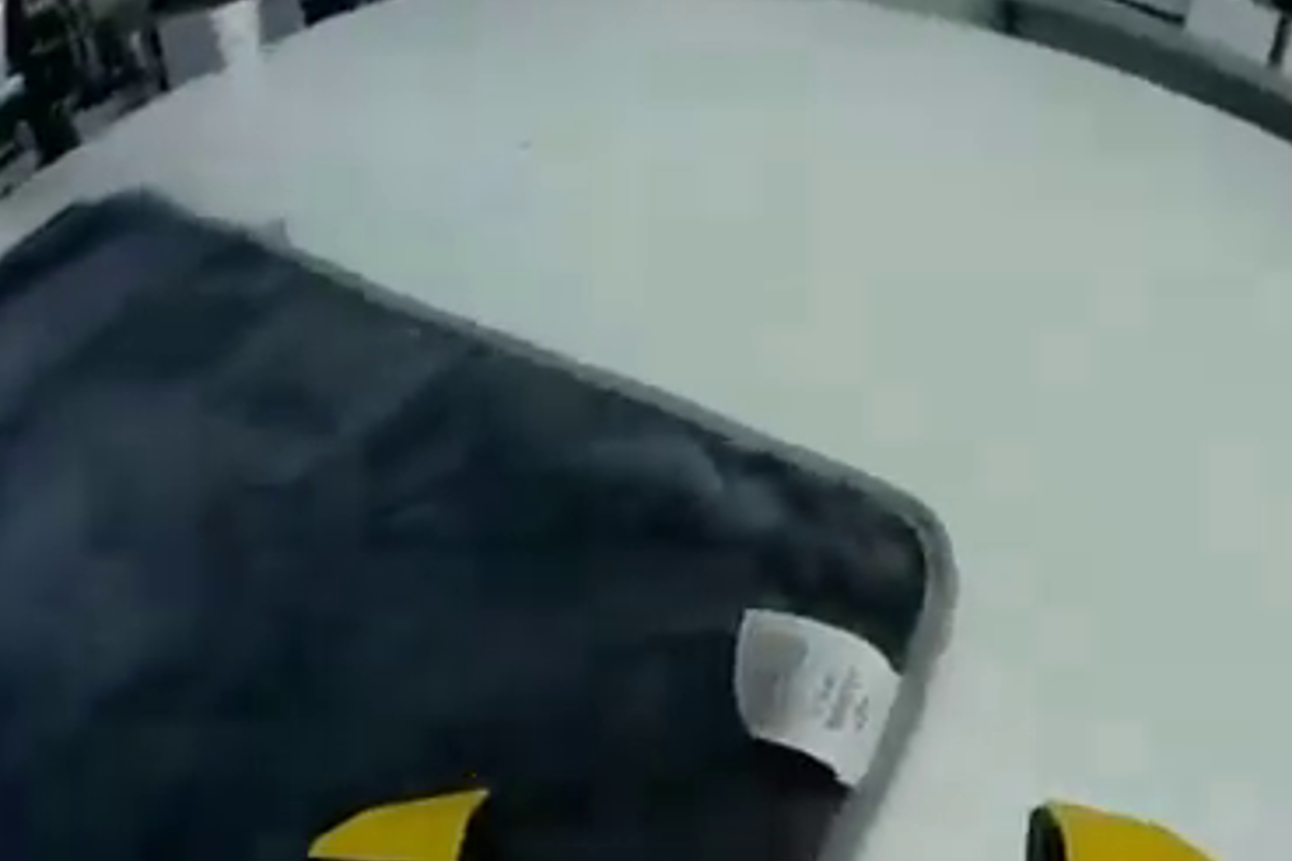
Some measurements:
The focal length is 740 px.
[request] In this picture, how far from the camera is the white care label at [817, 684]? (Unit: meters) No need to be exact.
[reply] 0.16 meters
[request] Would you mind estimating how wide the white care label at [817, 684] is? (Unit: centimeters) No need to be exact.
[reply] 4 centimeters
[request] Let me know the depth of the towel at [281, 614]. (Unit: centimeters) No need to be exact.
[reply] 18 centimeters
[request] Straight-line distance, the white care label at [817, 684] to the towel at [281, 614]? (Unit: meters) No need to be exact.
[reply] 0.15 meters
